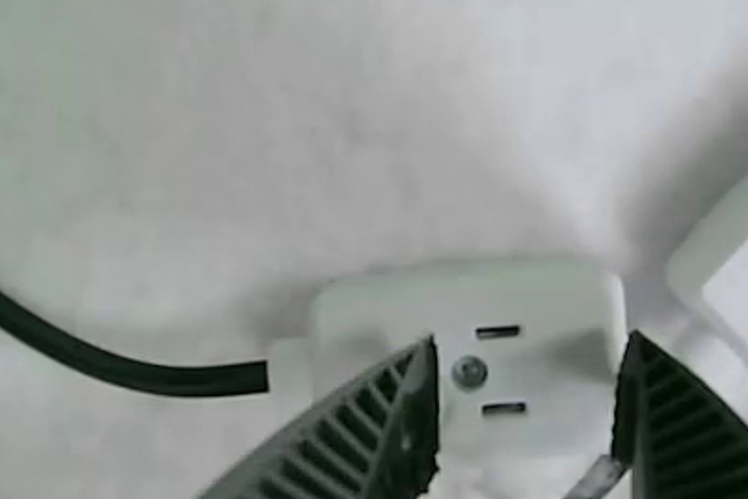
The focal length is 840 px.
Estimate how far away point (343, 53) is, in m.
0.136
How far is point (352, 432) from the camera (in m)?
0.103
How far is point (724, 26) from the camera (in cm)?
13.9
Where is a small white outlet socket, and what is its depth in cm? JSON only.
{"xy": [531, 332], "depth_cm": 12.4}
